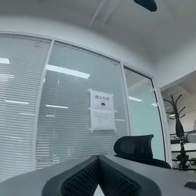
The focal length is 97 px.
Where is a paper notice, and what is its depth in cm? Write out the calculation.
Position in the image: (102, 111)
Opposite edges: (101, 92), (103, 130)
Apparent size = √((103 − 101)² + (130 − 92)²) = 38 px
Real size ≈ 44.0 cm
Distance from the camera = focal length × real size / apparent size = 97 × 44.0 / 38 = 112.3 cm
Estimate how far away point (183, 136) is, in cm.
114.9
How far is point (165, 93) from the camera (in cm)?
222.3
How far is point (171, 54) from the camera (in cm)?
172.5
